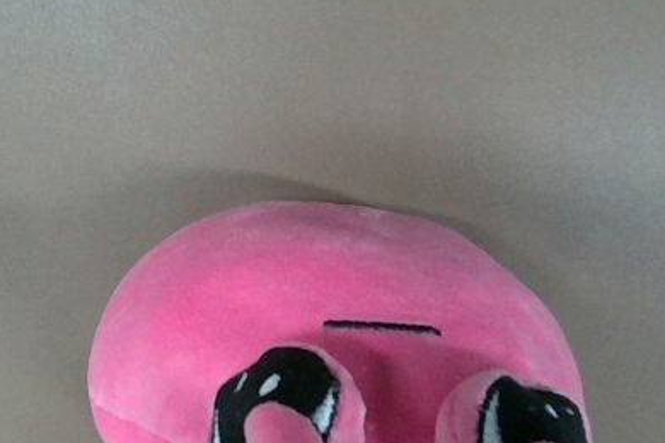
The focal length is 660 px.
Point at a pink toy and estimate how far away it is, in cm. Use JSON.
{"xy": [285, 333], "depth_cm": 19.1}
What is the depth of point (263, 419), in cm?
14.9
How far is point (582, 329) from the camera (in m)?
0.334
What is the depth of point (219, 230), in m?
0.214
